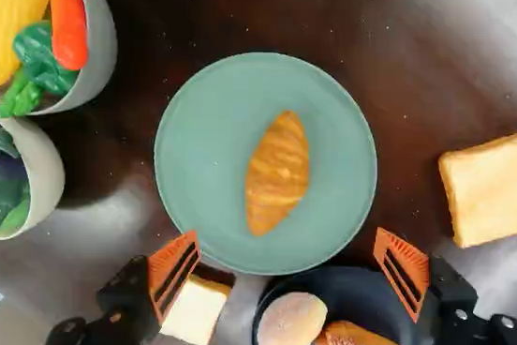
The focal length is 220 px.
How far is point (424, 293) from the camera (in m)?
0.117
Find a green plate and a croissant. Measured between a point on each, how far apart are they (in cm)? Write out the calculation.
Green plate: pixel (199, 154), depth ≈ 26.0 cm
Croissant: pixel (278, 172), depth ≈ 23.1 cm
Offset in the image plane ≈ 9.7 cm
Depth offset = 26.0 − 23.1 = 2.9 cm
Distance = √(offset in the image plane² + depth offset²) = √(9.7² + 2.9²) = 10.1 cm
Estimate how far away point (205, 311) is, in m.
0.316
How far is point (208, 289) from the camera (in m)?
0.307
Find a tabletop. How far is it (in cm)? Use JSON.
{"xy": [400, 13], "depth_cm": 21.8}
